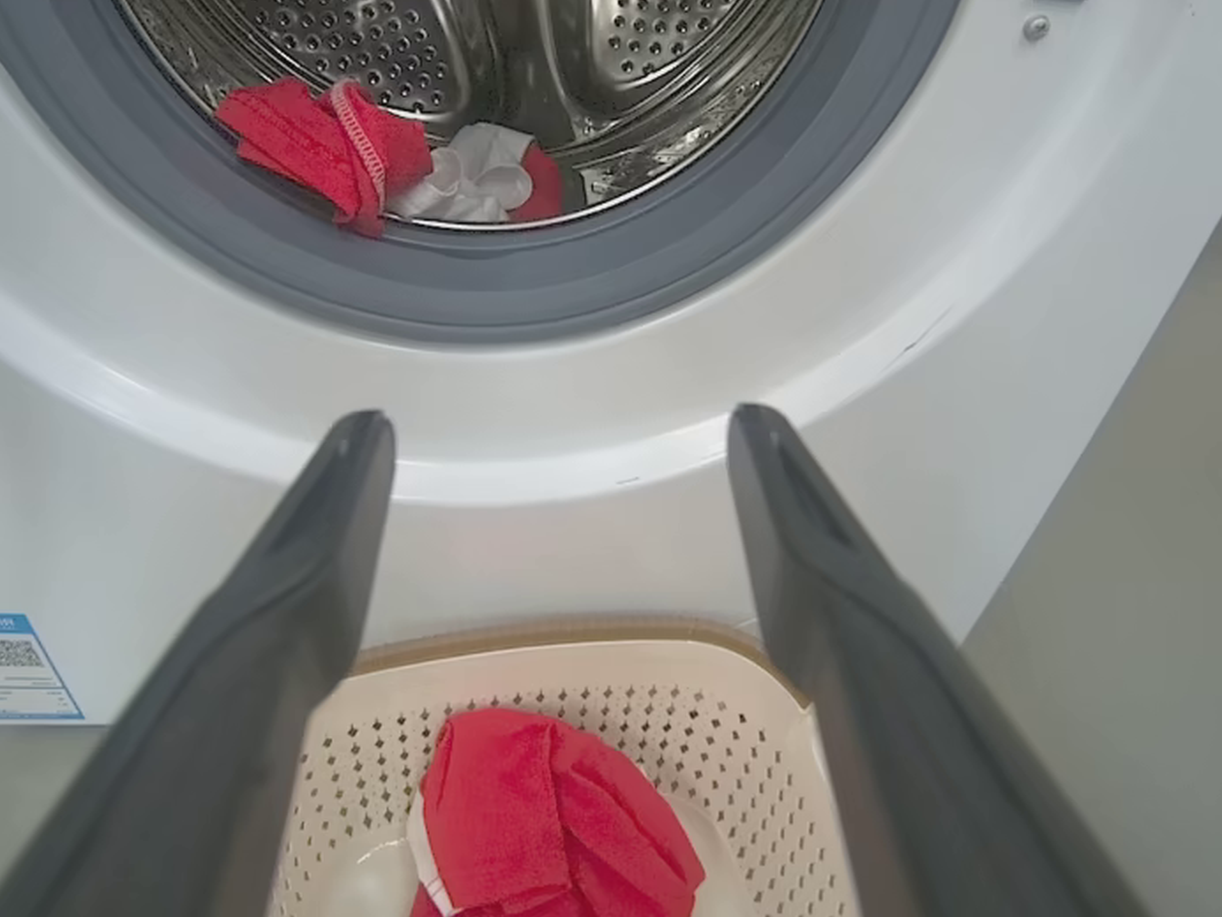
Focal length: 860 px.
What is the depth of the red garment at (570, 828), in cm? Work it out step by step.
Physical size: about 13.8 cm
Opposite edges: (426, 828), (682, 828)
Size in the image = 682 - 426 = 256 px
Depth = focal length * physical size / size in the image = 860 * 13.8 / 256 = 46.4 cm
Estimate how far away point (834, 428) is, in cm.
39.7
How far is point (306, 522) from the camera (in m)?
0.090
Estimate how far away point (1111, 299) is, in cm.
36.2
